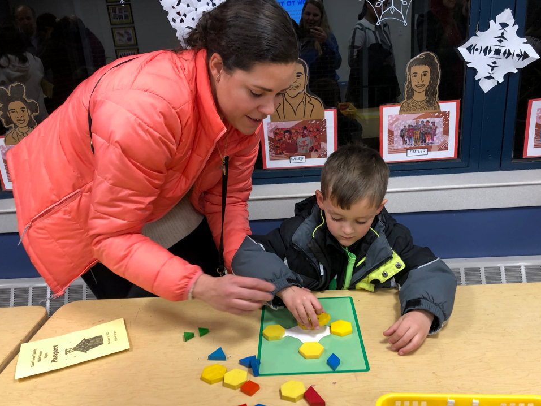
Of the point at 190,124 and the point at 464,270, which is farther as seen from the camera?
the point at 464,270

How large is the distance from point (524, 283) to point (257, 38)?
936 mm

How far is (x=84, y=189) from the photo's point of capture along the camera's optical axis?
109 centimetres

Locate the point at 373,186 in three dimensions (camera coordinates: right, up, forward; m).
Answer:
(0.29, 0.05, 1.15)

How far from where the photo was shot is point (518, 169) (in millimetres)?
1933

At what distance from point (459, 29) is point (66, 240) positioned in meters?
1.71

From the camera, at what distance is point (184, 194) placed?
124 centimetres

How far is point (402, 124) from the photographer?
74.7 inches

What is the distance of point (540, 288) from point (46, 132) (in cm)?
139

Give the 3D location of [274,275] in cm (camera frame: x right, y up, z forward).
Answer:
(1, -19, 110)

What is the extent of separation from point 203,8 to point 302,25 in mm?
411

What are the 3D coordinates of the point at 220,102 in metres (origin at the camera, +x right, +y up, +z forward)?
(-0.13, 0.25, 1.04)

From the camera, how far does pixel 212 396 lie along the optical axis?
809mm

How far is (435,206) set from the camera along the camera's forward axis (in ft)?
6.11

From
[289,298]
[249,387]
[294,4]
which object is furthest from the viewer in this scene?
[294,4]

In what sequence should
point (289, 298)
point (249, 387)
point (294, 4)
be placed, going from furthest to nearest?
point (294, 4) → point (289, 298) → point (249, 387)

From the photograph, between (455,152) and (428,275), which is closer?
(428,275)

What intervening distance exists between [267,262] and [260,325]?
0.18 metres

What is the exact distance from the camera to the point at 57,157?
3.58 ft

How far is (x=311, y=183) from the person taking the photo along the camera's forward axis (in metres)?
1.96

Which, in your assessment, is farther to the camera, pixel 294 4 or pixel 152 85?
pixel 294 4

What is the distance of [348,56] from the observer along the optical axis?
5.90 ft

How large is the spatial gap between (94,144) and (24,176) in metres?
0.34
